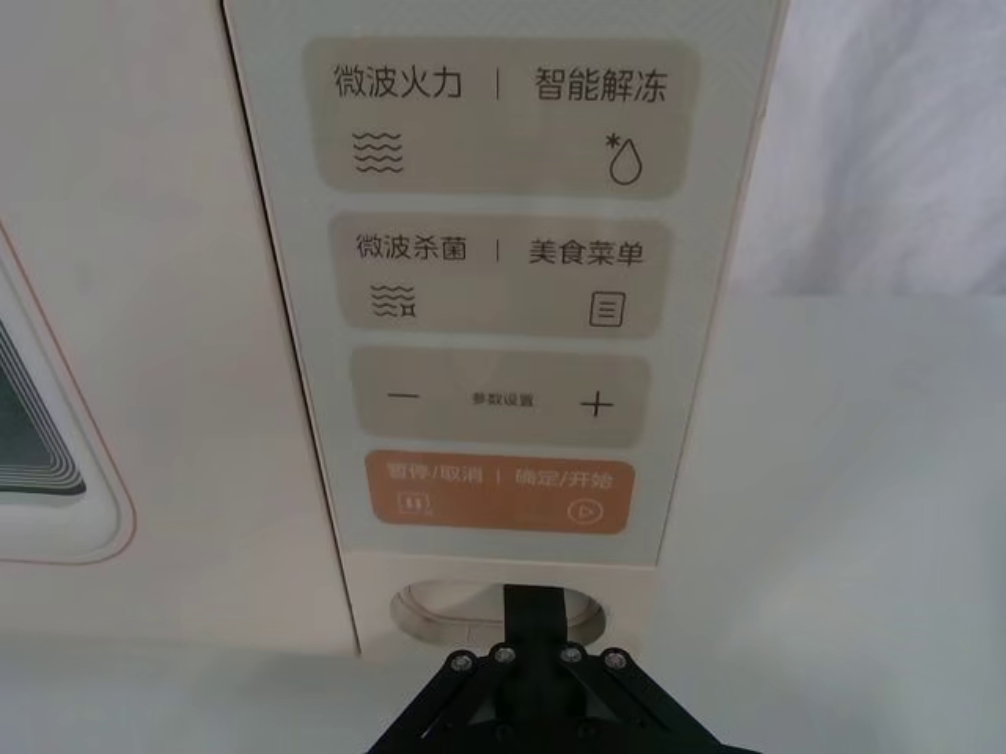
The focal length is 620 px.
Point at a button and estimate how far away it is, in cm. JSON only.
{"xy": [448, 605], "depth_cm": 16.9}
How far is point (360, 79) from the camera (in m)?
0.09
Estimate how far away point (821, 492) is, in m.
0.26
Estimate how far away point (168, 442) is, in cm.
13.8
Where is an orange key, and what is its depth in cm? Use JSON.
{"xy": [499, 490], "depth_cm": 13.8}
